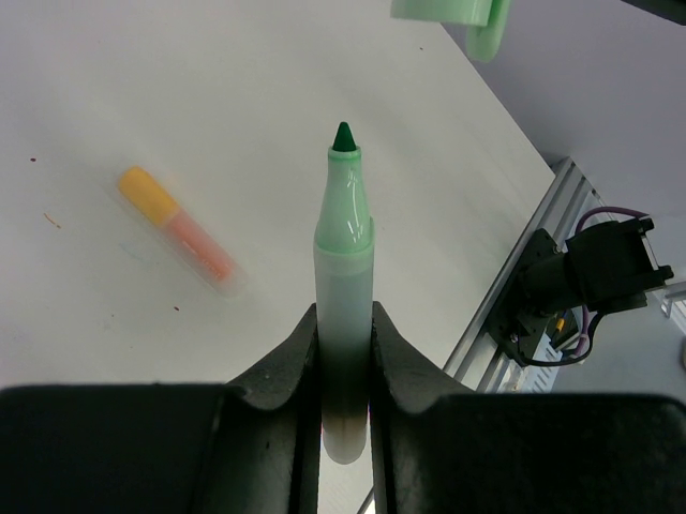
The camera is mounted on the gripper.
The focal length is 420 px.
right or left: where does the pale mint green pen near (344, 235) have to go to get to the orange pen near (139, 187)?
left
Does the orange pen near (139, 187) have a width smaller than 10 millimetres? Return a boolean.
false
hey, quick one: if someone slid the orange pen near (139, 187) over to the pale mint green pen near (344, 235), would it be getting closer to the camera or farther from it?
closer
